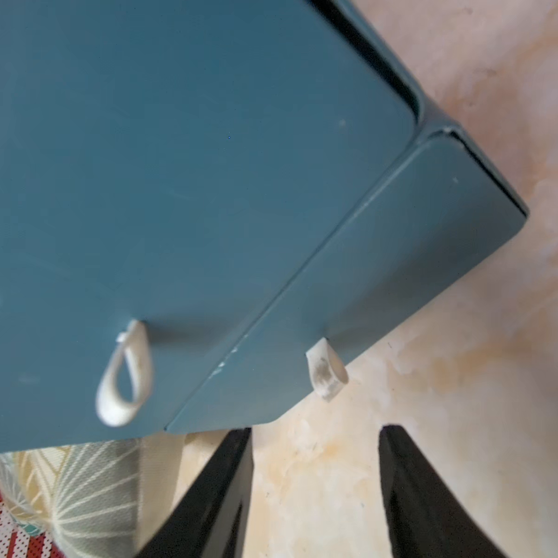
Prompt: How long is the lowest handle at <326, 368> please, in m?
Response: 0.022 m

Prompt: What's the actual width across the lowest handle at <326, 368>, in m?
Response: 0.015 m

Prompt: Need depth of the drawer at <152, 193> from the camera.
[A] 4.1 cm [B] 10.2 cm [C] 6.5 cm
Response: [C] 6.5 cm

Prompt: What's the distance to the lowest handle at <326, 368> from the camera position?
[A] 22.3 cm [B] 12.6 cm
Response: [B] 12.6 cm

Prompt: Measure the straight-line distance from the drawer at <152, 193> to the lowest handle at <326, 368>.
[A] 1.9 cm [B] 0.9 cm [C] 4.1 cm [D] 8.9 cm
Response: [D] 8.9 cm

